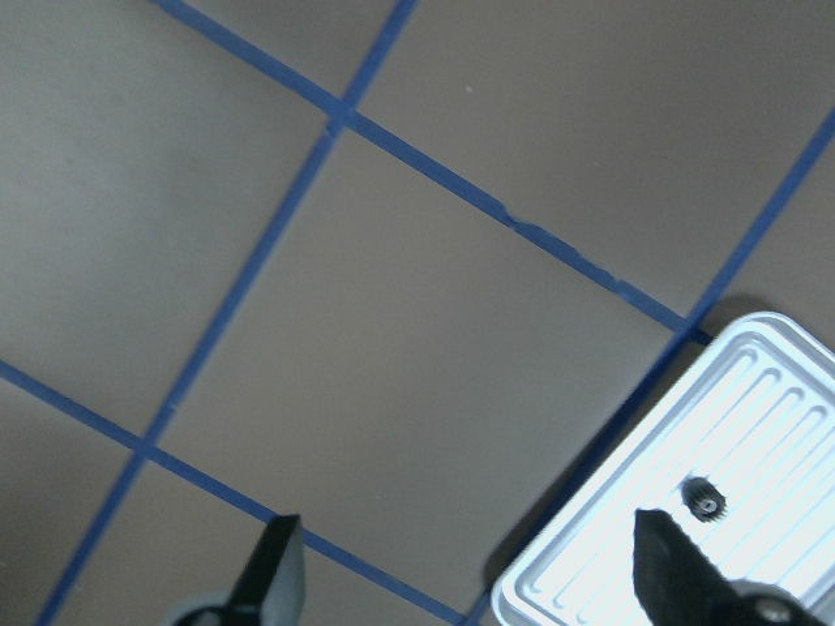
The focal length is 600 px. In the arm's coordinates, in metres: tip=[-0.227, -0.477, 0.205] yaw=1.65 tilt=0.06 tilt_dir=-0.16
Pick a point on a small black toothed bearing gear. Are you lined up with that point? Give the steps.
Small black toothed bearing gear: pixel (702, 498)
Where the gripper would land: (445, 358)
Gap right in the picture ≈ 0.154 m
Gap up in the picture ≈ -0.089 m
Picture right, in the arm's axes = (cos(yaw), sin(yaw)) = (cos(1.65), sin(1.65)) = (-0.079, 0.997)
Picture up, in the arm's axes = (-sin(yaw), cos(yaw)) = (-0.997, -0.079)
Move = gap right × picture right + gap up × picture up = 0.154 × (-0.079, 0.997) + (-0.089) × (-0.997, -0.079) = (0.077, 0.161) m
New position = tip + move = (-0.227, -0.477) + (0.077, 0.161) = (-0.150, -0.316) m
Distance to move = √(0.077² + 0.161²) = 0.178 m
Lined up (within 0.02 m)? 0.178 ≥ 0.02, so no
